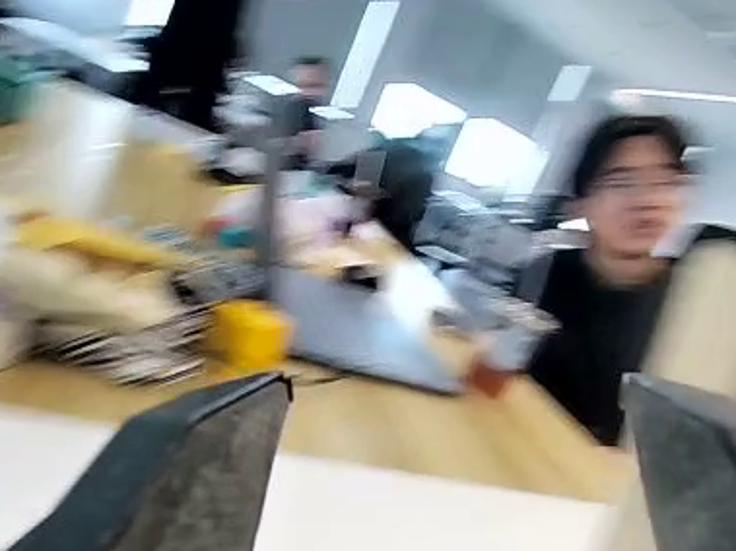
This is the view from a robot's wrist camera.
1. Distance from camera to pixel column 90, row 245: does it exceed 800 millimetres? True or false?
False
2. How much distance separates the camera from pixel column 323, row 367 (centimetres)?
58 centimetres
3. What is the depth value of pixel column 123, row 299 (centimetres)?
45 centimetres
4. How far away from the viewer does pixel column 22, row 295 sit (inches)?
16 inches
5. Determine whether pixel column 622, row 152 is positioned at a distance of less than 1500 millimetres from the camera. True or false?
True
